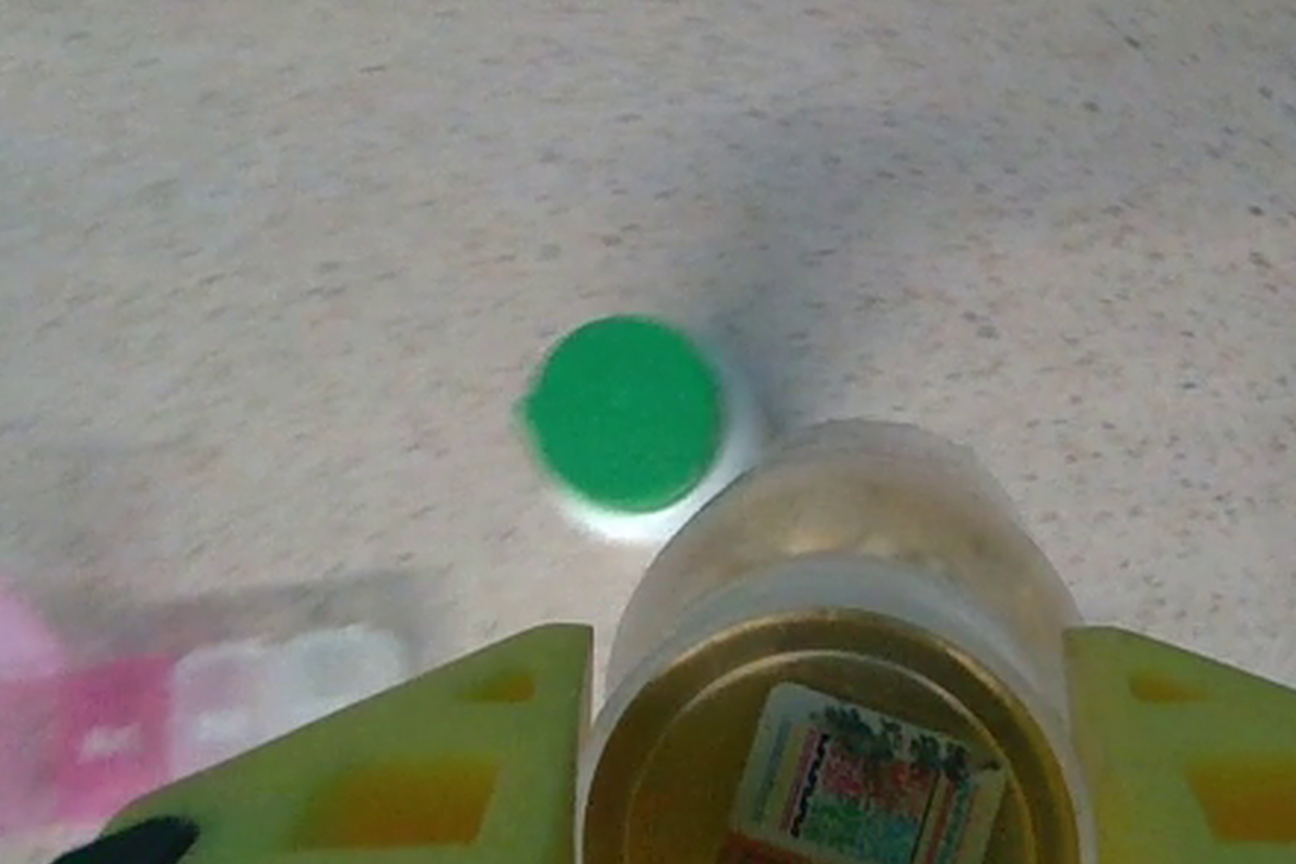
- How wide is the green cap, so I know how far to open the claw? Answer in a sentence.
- The span of the green cap from edge to edge is 4.1 centimeters.
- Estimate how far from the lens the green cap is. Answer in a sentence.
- The green cap lies at roughly 23.5 centimeters from the camera.
